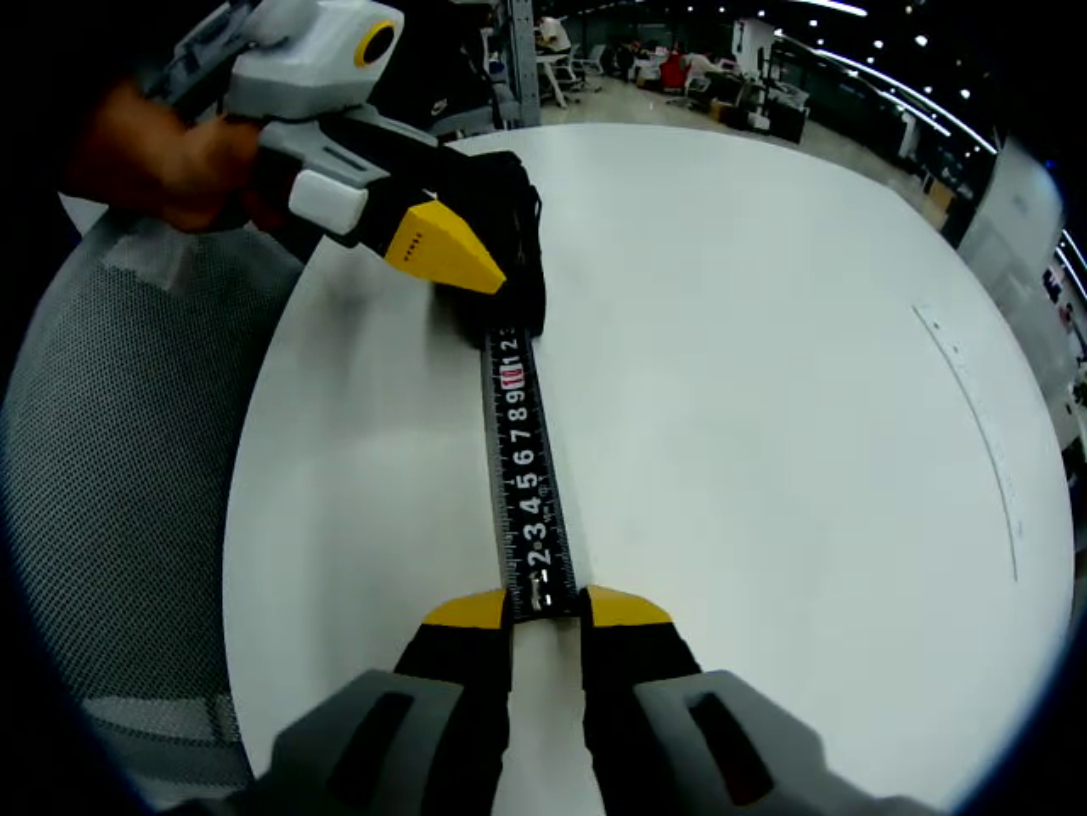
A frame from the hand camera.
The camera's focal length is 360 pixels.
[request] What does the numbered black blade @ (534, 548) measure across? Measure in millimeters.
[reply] 24 mm.
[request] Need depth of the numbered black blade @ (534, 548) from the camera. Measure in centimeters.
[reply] 11.8 cm.
